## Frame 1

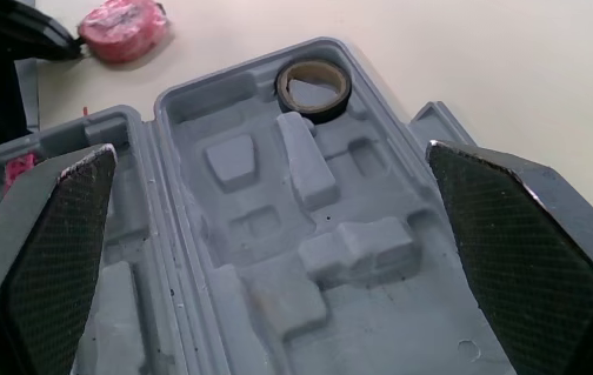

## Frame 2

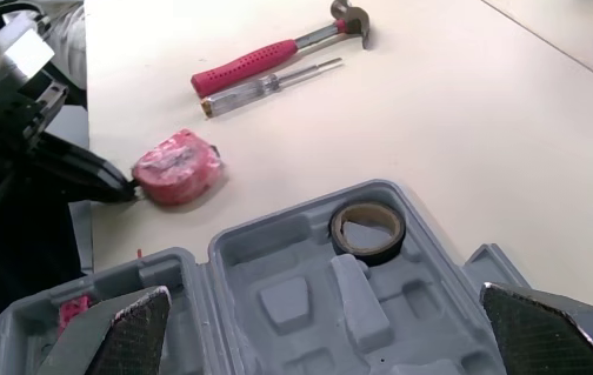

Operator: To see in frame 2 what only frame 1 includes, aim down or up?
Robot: Down.
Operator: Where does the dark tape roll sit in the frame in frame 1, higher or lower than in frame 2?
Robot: Higher.
